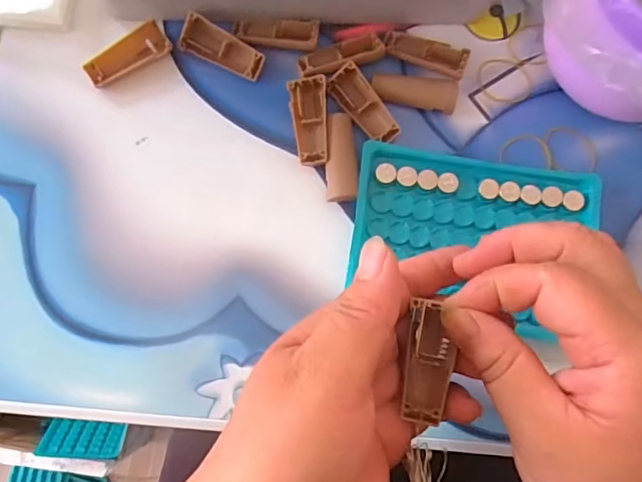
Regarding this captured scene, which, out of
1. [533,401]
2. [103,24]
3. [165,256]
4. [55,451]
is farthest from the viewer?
[55,451]

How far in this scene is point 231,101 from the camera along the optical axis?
30.0 centimetres

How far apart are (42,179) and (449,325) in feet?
0.76

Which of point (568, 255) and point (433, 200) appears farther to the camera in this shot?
point (433, 200)

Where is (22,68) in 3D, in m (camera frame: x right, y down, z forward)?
(-0.171, -0.098, 0.297)

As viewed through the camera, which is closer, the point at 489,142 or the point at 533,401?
the point at 533,401

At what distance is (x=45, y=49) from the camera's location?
0.30 m

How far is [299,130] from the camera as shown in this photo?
290 mm

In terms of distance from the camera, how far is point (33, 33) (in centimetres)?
30.1

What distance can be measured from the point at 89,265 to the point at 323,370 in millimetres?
171

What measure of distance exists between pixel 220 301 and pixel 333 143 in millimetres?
106

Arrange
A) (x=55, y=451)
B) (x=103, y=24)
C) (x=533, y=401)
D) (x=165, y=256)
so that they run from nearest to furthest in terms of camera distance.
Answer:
(x=533, y=401)
(x=165, y=256)
(x=103, y=24)
(x=55, y=451)

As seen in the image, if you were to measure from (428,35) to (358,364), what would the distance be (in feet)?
0.73

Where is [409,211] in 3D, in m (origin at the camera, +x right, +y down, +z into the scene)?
(0.049, -0.016, 0.283)

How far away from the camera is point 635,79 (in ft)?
0.77

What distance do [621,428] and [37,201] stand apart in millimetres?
290

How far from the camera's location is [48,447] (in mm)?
629

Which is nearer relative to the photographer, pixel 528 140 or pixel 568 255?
pixel 568 255

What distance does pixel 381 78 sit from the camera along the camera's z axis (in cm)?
29.3

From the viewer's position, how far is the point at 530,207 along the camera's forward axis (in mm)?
283

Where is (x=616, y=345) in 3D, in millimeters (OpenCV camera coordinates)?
(95, 34, 165)

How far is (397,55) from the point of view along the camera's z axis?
0.969 ft

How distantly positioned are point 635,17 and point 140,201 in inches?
10.03
